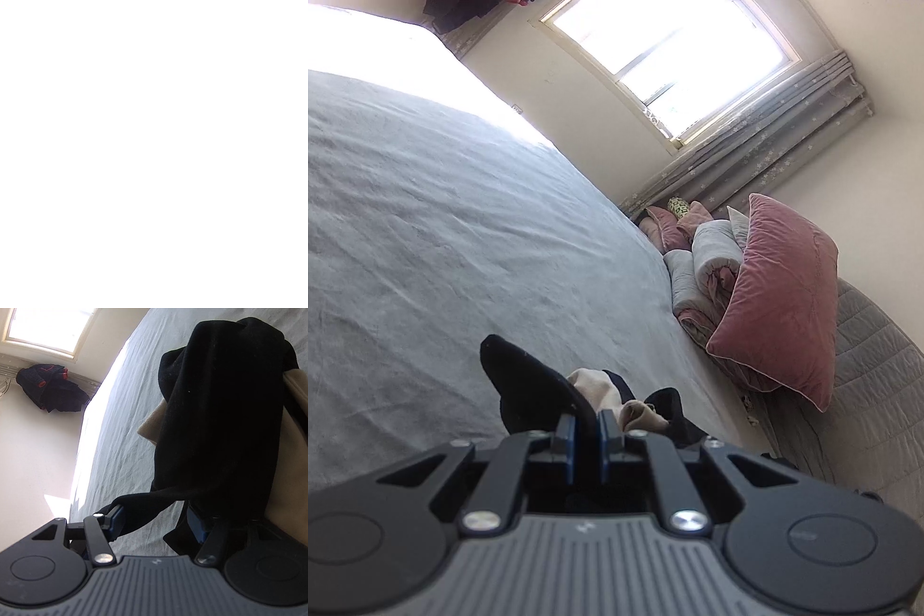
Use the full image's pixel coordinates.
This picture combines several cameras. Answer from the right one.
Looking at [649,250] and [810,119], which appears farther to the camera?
[810,119]

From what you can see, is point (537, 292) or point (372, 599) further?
point (537, 292)

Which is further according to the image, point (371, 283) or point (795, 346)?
point (795, 346)

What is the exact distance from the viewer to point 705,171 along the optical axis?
2.28 meters

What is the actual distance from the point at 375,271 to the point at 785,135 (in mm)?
2708

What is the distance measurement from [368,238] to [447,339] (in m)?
0.13

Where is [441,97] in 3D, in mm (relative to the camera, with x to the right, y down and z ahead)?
(-402, -517, 664)

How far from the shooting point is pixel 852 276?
144.8cm

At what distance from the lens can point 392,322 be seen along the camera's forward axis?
239mm

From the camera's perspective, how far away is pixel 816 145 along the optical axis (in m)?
2.22

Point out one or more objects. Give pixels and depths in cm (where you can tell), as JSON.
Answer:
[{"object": "beige garment", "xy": [603, 393], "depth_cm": 31.8}, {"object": "black garment", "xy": [531, 389], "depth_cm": 14.0}, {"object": "pink pillow", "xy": [779, 303], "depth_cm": 89.6}, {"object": "curtained window", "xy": [674, 62]}]

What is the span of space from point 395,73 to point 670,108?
221.3cm

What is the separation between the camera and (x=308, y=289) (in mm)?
183

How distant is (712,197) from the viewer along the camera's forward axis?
2.40 m

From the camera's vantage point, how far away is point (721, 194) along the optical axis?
2.38 m

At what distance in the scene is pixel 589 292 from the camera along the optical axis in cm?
62.5

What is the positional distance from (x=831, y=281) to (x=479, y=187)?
1.02 m

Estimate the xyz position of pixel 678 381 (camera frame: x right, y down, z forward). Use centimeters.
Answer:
(12.5, 14.5, 68.9)
